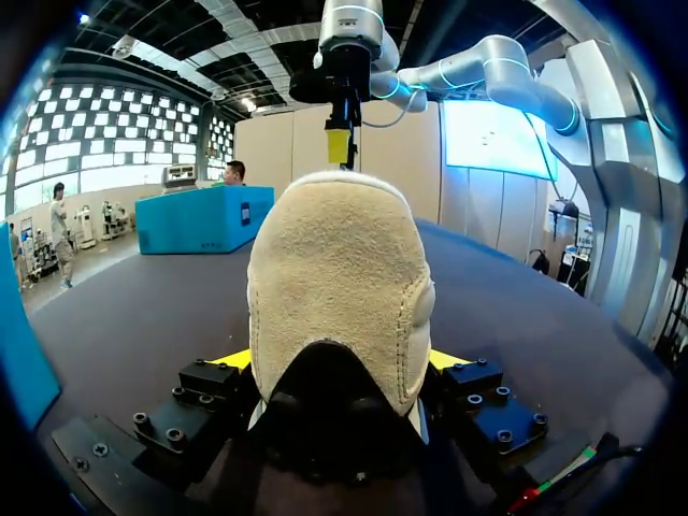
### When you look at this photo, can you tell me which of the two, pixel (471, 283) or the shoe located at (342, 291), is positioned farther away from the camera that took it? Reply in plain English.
Between pixel (471, 283) and the shoe located at (342, 291), the more distant from the lens is pixel (471, 283).

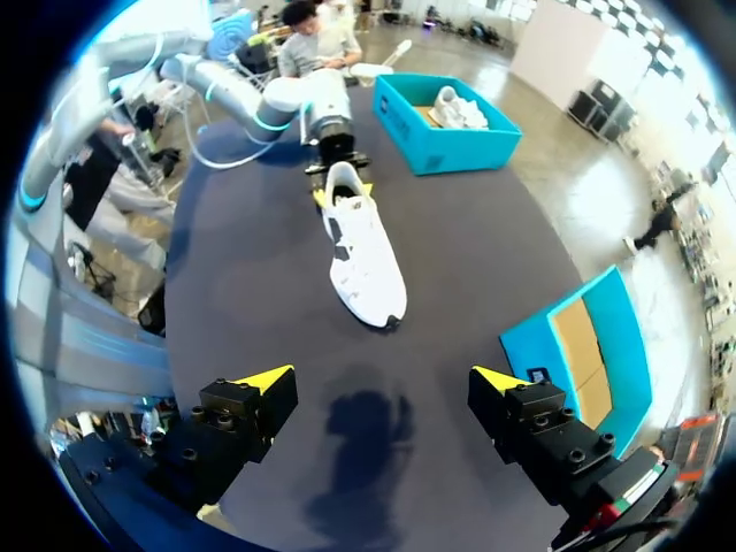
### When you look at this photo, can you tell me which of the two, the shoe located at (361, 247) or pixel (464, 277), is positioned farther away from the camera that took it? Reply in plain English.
Between the shoe located at (361, 247) and pixel (464, 277), the more distant from the lens is pixel (464, 277).

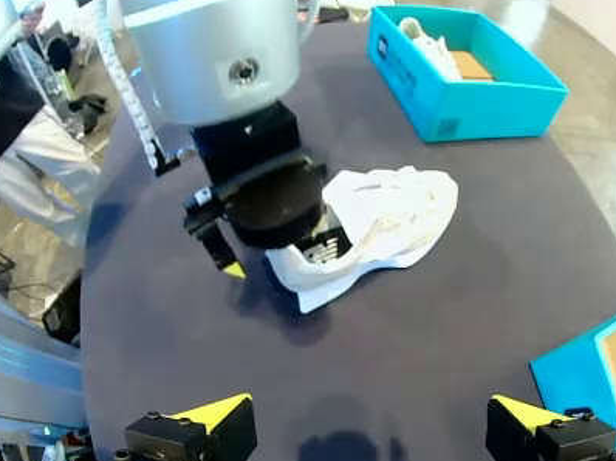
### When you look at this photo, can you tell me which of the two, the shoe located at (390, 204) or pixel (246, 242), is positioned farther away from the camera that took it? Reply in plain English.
Between the shoe located at (390, 204) and pixel (246, 242), the more distant from the lens is the shoe located at (390, 204).

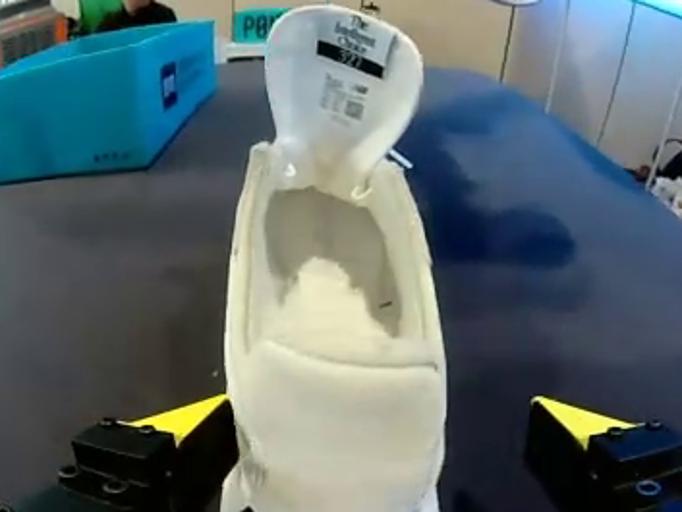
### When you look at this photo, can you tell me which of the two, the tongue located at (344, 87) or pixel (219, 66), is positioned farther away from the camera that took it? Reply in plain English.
Between the tongue located at (344, 87) and pixel (219, 66), the more distant from the lens is pixel (219, 66).

